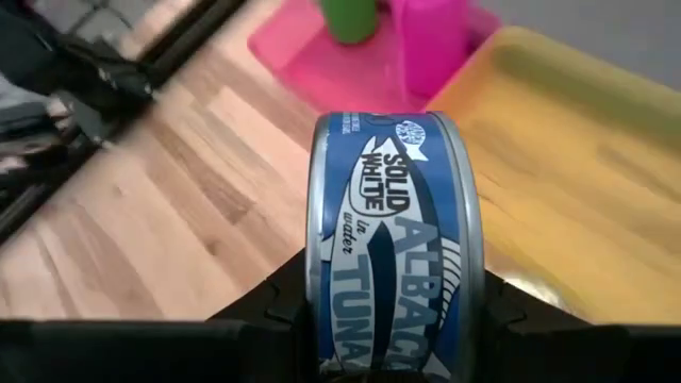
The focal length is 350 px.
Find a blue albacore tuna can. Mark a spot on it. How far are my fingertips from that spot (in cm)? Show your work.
Where the fingertips would meet: pixel (375, 252), depth ≈ 10.9 cm
Blue albacore tuna can: pixel (396, 265), depth ≈ 7.0 cm
Ahead = object depth − fingertip depth = 7.0 − 10.9 = -3.9 cm
Right of the fingertips ≈ 0.0 cm
Down from the fingertips ≈ -0.4 cm
Distance = √(ahead² + right² + down²) = √((-3.9)² + 0.0² + (-0.4)²) = 3.9 cm
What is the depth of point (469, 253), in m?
0.07
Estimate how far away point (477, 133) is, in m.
0.39
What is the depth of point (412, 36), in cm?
34.4
